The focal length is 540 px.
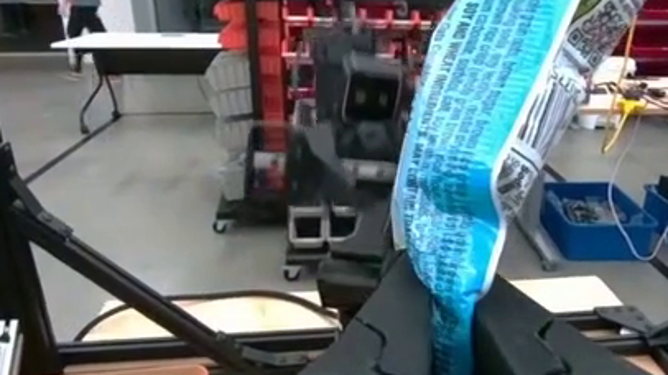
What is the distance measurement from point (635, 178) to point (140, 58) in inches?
157.20

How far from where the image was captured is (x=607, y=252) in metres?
2.48

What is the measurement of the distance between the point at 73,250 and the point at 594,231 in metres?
2.44

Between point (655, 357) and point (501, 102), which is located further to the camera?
point (655, 357)

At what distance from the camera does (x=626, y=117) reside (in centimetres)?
207.6

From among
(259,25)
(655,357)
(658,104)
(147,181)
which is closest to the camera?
(655,357)

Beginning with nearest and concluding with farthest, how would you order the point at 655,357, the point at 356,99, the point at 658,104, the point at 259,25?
the point at 356,99 < the point at 655,357 < the point at 658,104 < the point at 259,25

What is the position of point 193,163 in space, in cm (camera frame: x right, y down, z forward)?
(-98.6, -17.1, 388.8)

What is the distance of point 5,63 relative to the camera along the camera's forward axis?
531.9 centimetres

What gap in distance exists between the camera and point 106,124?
5.02m

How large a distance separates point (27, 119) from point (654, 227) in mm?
4868

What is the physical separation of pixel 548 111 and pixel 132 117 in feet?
18.17

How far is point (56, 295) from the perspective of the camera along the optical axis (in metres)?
2.36

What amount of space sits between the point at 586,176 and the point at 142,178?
9.450ft

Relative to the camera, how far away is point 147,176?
11.999ft

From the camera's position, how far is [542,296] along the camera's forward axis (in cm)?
75.1

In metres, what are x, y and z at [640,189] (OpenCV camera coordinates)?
(1.824, 0.015, 2.988)

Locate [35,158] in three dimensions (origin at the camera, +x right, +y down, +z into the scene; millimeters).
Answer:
(-2110, -206, 3978)

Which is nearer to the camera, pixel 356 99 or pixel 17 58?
pixel 356 99

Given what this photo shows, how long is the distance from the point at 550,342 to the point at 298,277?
2364 mm

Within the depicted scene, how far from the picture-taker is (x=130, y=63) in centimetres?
471.8

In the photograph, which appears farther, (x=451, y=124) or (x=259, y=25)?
(x=259, y=25)

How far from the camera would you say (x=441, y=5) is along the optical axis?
2067 mm
